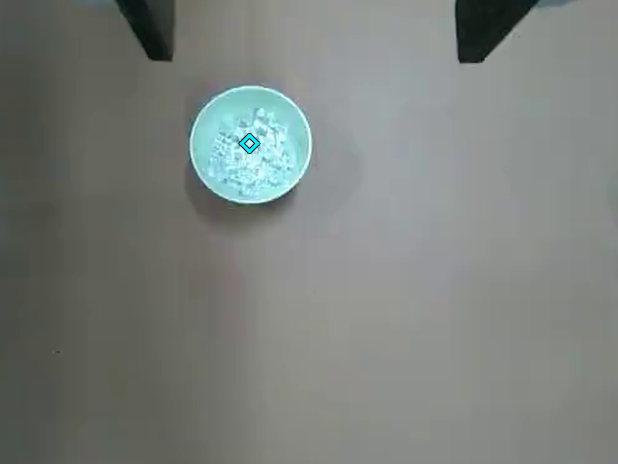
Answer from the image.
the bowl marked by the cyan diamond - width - 5.4 inches
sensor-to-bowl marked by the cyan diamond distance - 22.5 inches
